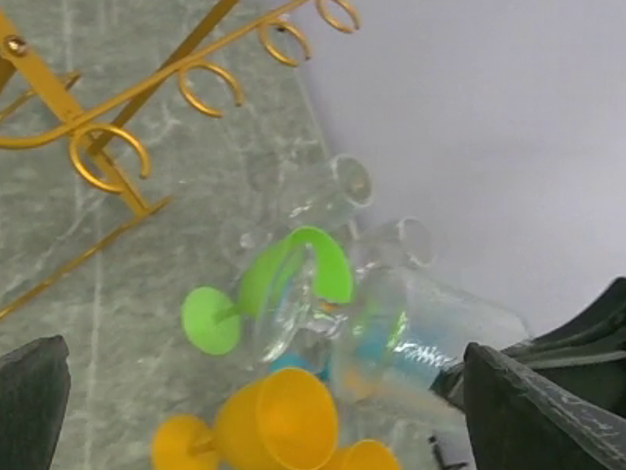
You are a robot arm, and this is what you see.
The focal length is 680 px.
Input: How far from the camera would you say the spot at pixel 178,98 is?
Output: Looks like 81.3 cm.
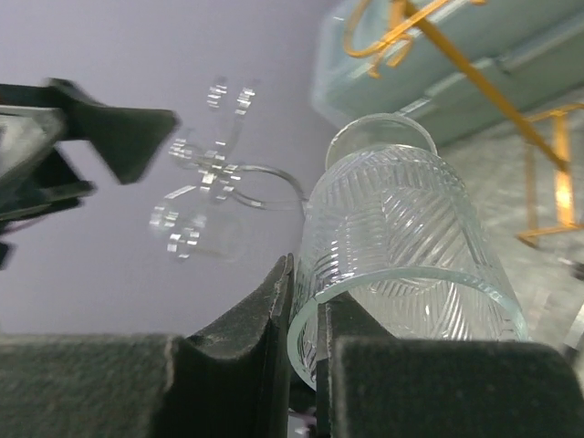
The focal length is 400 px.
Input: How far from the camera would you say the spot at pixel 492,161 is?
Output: Looks like 54.4 cm.
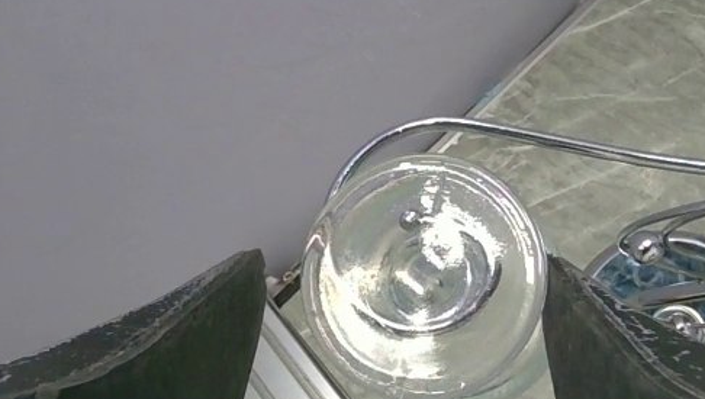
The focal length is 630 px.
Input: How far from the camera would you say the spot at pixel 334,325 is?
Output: Looks like 14.4 cm.
